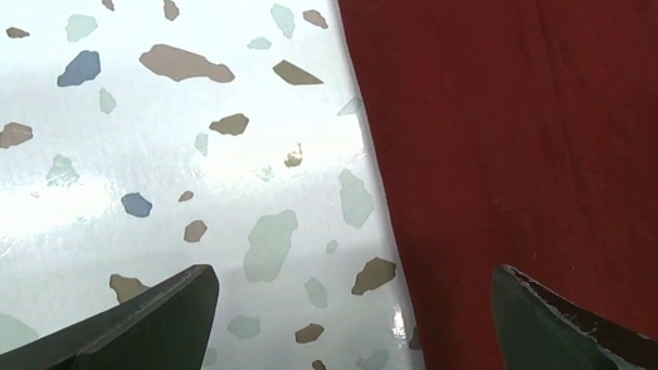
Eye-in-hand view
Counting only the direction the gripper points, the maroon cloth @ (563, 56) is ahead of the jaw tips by 11.0 centimeters.
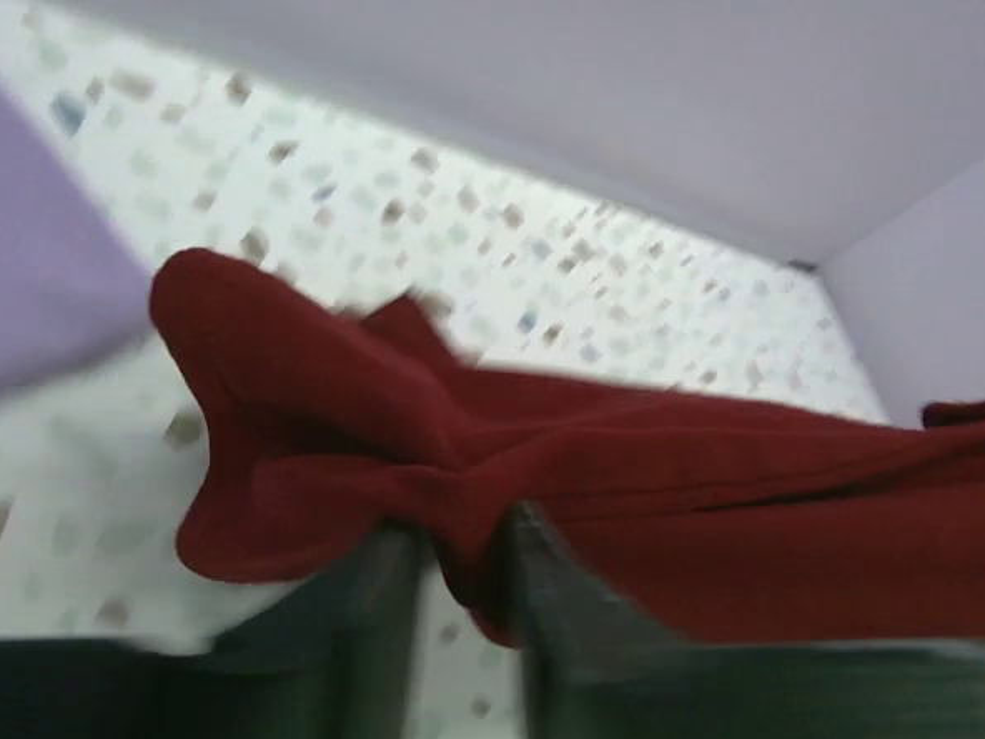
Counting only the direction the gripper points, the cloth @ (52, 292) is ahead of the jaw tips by 11.6 centimeters.
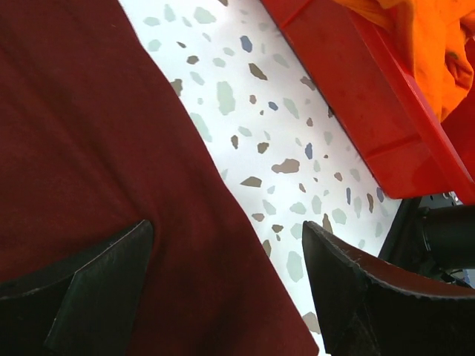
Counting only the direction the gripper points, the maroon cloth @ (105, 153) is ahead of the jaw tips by 2.7 centimeters.
